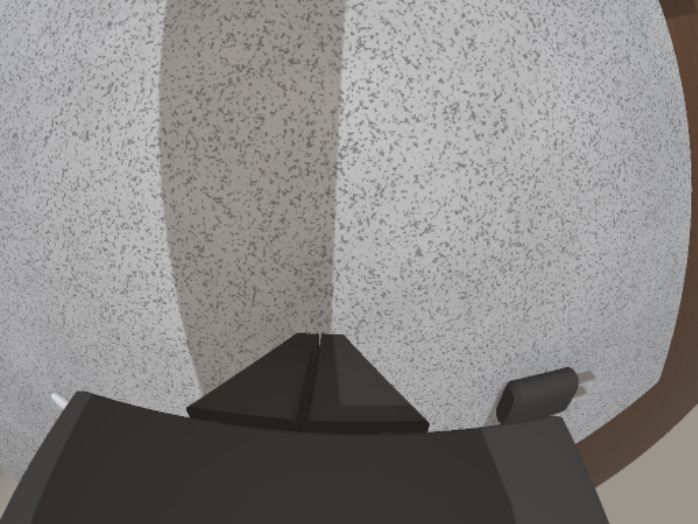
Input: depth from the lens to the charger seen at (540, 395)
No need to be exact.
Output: about 129 mm
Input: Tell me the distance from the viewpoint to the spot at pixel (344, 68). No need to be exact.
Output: about 81 mm
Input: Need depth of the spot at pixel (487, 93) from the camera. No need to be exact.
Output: about 86 mm
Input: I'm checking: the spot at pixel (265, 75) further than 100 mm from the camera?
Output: no
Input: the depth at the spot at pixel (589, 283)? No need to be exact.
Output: about 122 mm
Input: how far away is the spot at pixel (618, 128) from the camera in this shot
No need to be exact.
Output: about 91 mm
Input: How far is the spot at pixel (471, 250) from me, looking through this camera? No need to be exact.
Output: about 109 mm
